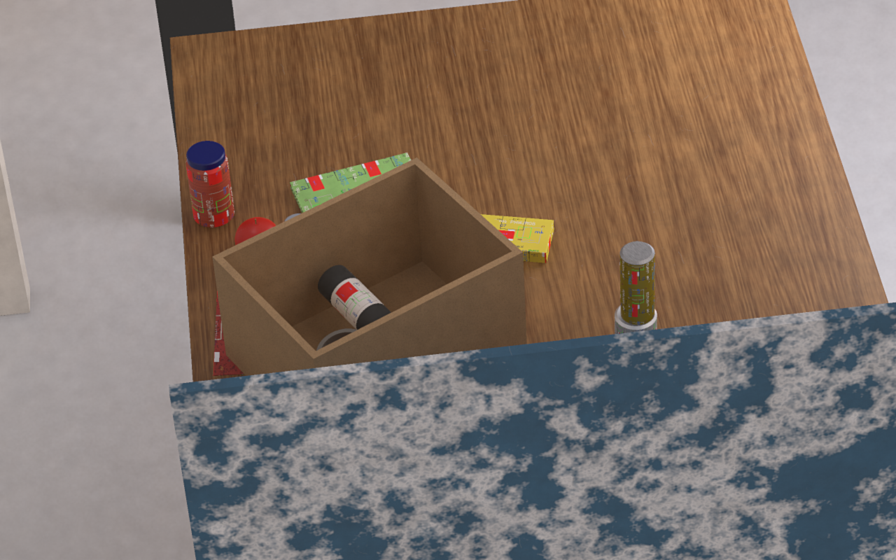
The camera sees the can @ (637, 283) at a depth of 4.39 metres.
The scene depth at pixel (281, 344) is 4.54 metres.
Measured point to point, the can @ (637, 283) and pixel (348, 523) are 0.57 metres apart.
The estimated distance from the jar @ (209, 184) to pixel (549, 257) is 0.60 metres.
The depth of the jar @ (209, 184) is 4.95 metres.
Along the camera's viewing axis, pixel (292, 324) is 4.82 metres out.
Going straight from pixel (292, 324) to pixel (585, 322) covers 0.49 metres.
Comparing how far pixel (188, 358) and pixel (549, 257) are from the camera, the nearer is pixel (549, 257).
